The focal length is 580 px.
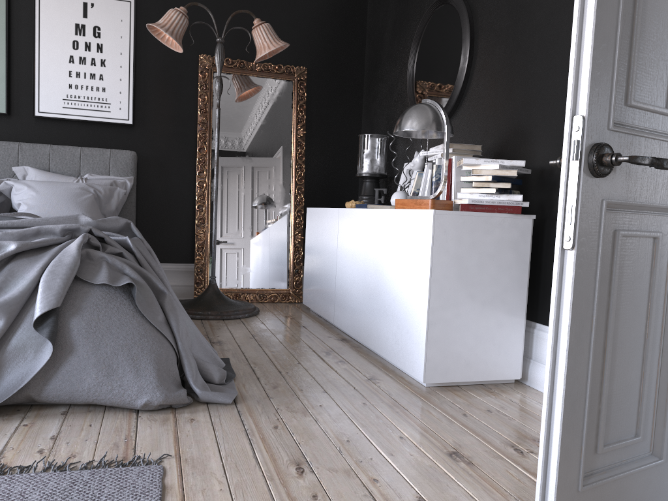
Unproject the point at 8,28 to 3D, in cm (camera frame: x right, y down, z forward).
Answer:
(-262, -188, 465)

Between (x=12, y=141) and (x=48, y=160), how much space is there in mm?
372

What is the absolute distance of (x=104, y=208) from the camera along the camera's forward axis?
453cm

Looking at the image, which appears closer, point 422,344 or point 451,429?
point 451,429

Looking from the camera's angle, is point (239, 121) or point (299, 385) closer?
point (299, 385)

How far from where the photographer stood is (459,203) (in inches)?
117

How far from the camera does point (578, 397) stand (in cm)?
135

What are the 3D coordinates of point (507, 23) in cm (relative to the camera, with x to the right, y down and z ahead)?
(100, -137, 333)

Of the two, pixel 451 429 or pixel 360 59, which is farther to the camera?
pixel 360 59

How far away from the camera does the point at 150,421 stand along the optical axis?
7.44ft

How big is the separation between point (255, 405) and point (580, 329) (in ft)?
5.10

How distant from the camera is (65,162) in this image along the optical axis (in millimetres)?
4750

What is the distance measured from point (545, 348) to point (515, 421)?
0.59 metres

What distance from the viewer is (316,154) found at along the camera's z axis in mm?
5543

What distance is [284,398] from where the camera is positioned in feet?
8.59

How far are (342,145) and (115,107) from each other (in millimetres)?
2075

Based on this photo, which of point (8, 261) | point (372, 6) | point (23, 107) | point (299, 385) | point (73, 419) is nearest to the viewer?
point (73, 419)

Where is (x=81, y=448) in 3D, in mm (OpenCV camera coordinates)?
(-866, 638, 1981)

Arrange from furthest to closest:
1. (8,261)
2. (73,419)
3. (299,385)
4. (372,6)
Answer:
(372,6), (299,385), (8,261), (73,419)

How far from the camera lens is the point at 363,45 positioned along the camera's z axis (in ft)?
18.3

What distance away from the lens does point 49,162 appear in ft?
15.5

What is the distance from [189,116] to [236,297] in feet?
5.50

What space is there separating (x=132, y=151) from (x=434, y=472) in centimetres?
400
